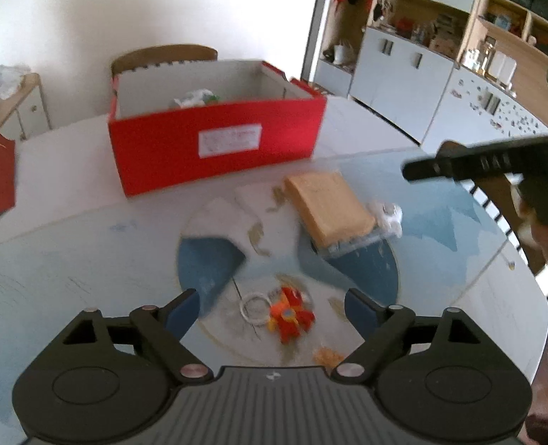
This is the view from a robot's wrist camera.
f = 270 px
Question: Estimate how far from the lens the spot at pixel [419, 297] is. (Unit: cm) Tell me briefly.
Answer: Roughly 26.0 centimeters from the viewpoint.

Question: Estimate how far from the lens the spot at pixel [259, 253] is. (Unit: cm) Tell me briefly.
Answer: Close to 27.5 centimeters.

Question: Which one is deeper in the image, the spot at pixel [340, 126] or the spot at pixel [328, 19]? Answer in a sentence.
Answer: The spot at pixel [328, 19], it's more distant.

